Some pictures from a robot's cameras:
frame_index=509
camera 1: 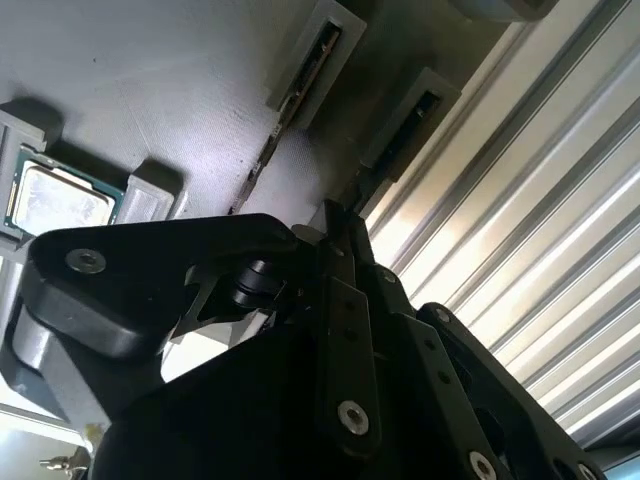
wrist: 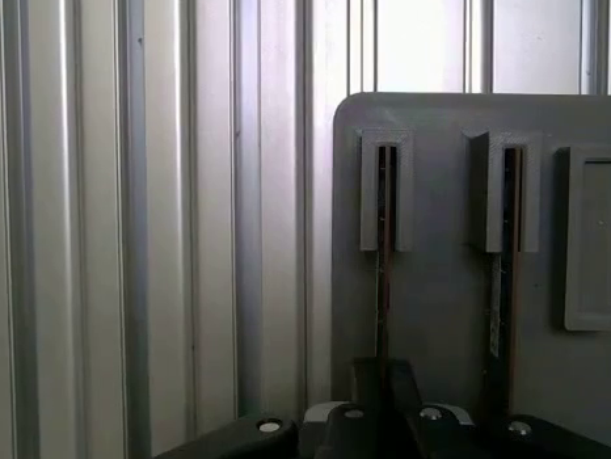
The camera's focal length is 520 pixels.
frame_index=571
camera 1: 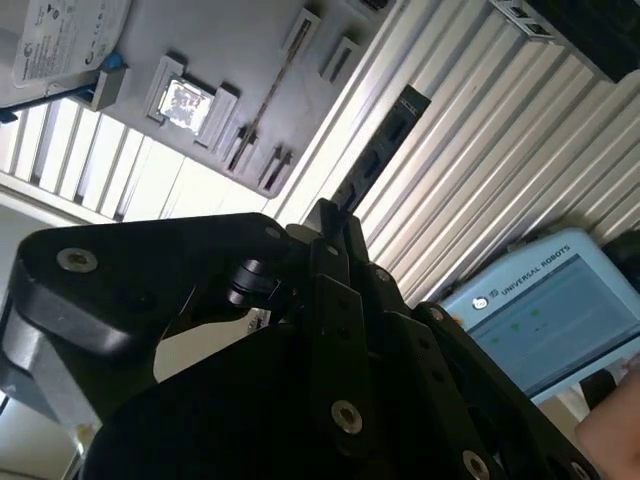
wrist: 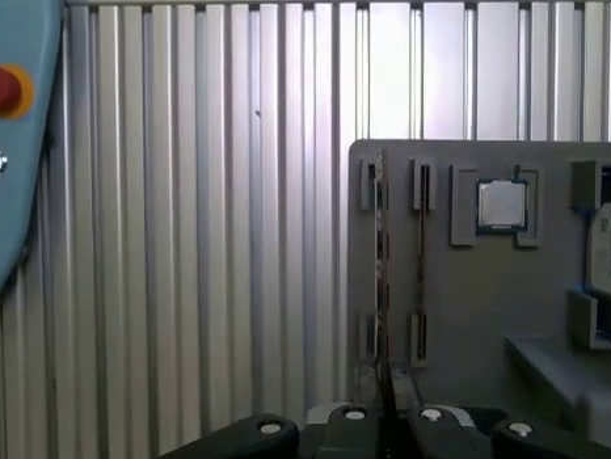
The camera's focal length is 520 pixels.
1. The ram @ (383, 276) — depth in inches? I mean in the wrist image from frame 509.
Roughly 6.4 in
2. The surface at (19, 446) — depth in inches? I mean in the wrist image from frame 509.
Roughly 7.6 in
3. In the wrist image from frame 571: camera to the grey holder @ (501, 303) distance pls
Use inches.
Roughly 14.4 in
